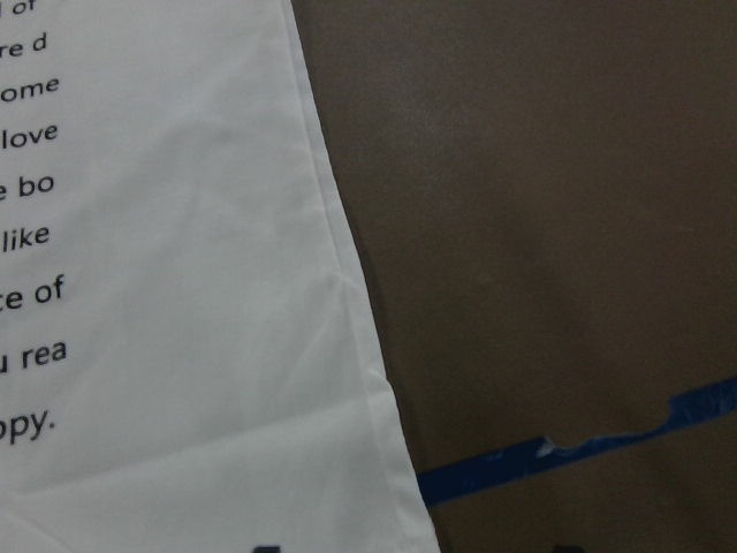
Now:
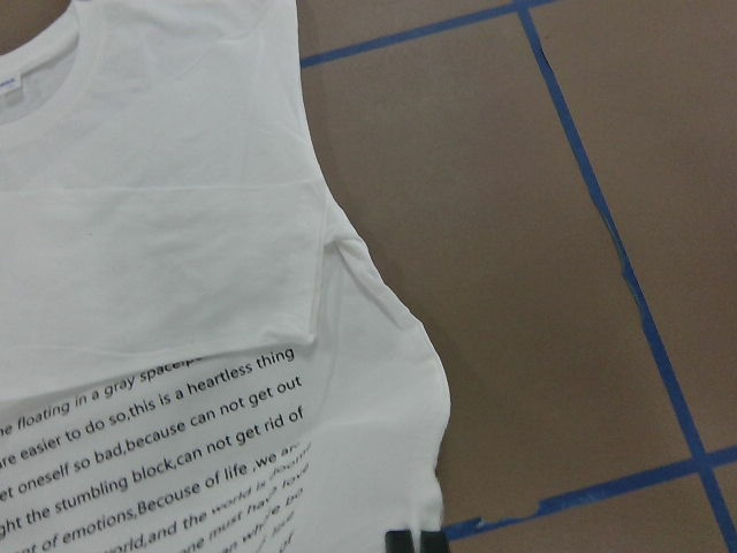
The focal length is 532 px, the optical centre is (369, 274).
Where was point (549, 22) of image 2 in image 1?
out of view
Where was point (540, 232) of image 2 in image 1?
out of view
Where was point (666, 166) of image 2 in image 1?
out of view
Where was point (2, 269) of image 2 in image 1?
out of view
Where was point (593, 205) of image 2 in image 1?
out of view
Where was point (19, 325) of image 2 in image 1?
out of view
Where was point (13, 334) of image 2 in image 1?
out of view
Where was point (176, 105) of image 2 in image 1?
out of view
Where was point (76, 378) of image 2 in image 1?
out of view
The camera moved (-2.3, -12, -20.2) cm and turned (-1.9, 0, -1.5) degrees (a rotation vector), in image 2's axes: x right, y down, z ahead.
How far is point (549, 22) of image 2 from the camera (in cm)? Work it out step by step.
Match in image 1: out of view, so can't triangulate
Depth ≈ 47.2 cm
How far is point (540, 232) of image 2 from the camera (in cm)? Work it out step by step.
Match in image 1: out of view, so can't triangulate
Depth ≈ 42.1 cm
